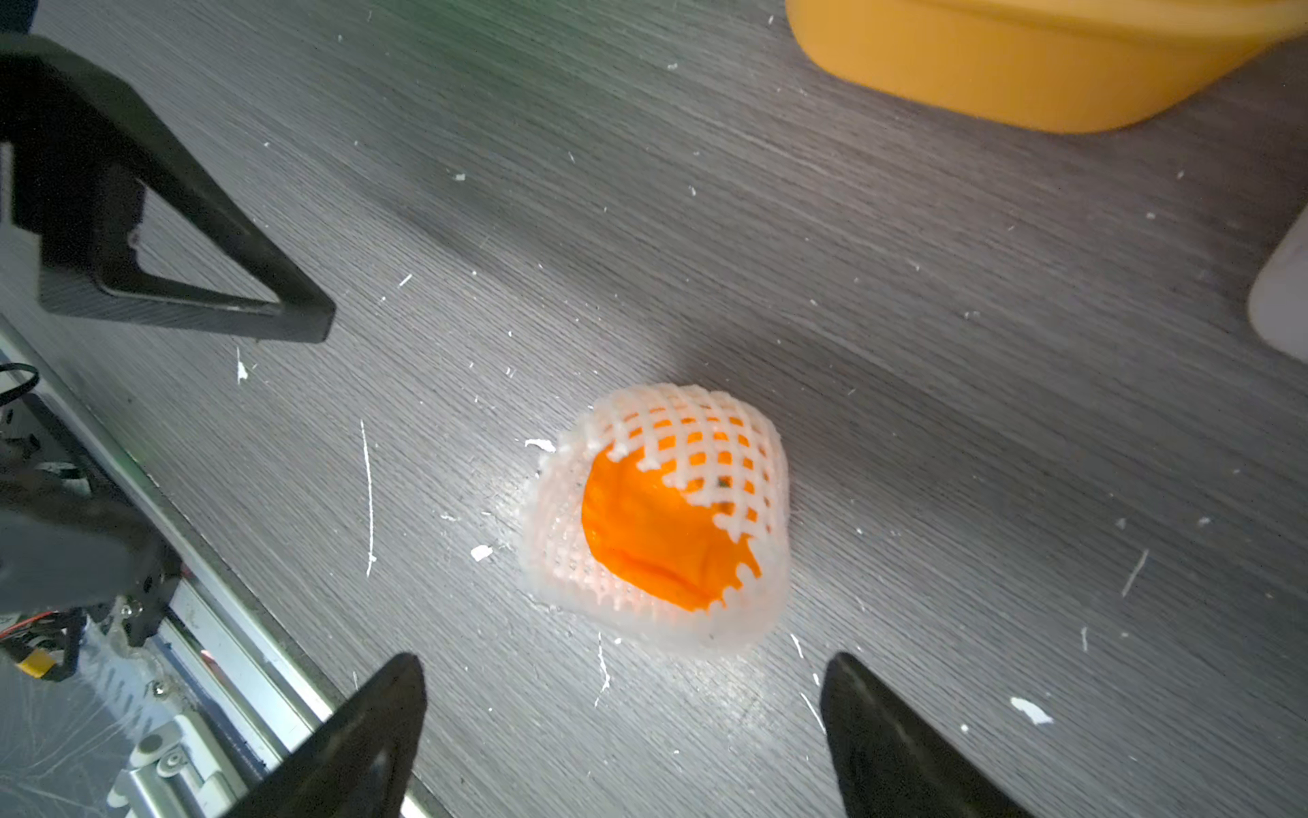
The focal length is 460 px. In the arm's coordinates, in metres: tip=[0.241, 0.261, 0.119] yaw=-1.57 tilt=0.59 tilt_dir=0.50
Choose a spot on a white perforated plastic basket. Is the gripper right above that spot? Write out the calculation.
White perforated plastic basket: pixel (642, 416)
Where the gripper would land: (676, 604)
Error right in the image: about -0.014 m
Error up in the image: about 0.053 m
Image right, in the arm's axes = (cos(yaw), sin(yaw)) = (cos(-1.57), sin(-1.57)) = (0.001, -1.000)
Image up, in the arm's axes = (-sin(yaw), cos(yaw)) = (1.000, 0.001)
Move = error right * image right + error up * image up = -0.014 * (0.001, -1.000) + 0.053 * (1.000, 0.001) = (0.053, 0.014) m
Goal = tip + move = (0.241, 0.261) + (0.053, 0.014) = (0.294, 0.275) m
Length of the move = sqrt(0.053^2 + 0.014^2) = 0.055 m
Lined up (within 0.02 m)? 0.055 >= 0.02, so no
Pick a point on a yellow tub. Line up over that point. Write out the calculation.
Yellow tub: pixel (1069, 66)
Where the gripper would land: (676, 604)
Error right in the image: about 0.104 m
Error up in the image: about 0.140 m
Image right, in the arm's axes = (cos(yaw), sin(yaw)) = (cos(-1.57), sin(-1.57)) = (0.001, -1.000)
Image up, in the arm's axes = (-sin(yaw), cos(yaw)) = (1.000, 0.001)
Move = error right * image right + error up * image up = 0.104 * (0.001, -1.000) + 0.140 * (1.000, 0.001) = (0.140, -0.104) m
Goal = tip + move = (0.241, 0.261) + (0.140, -0.104) = (0.381, 0.157) m
Length of the move = sqrt(0.140^2 + (-0.104)^2) = 0.174 m
Lined up to begin with (within 0.02 m)? 0.174 >= 0.02, so no
